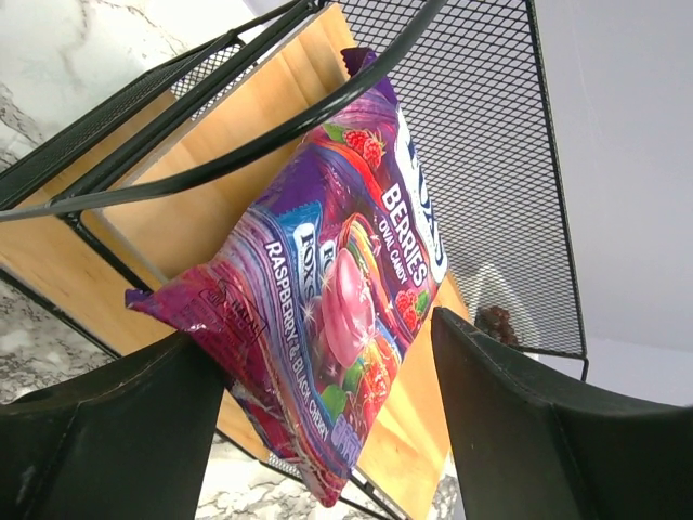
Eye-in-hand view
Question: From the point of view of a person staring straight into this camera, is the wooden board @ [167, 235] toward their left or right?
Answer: Right.

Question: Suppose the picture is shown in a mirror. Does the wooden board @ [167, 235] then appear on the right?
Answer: Yes.

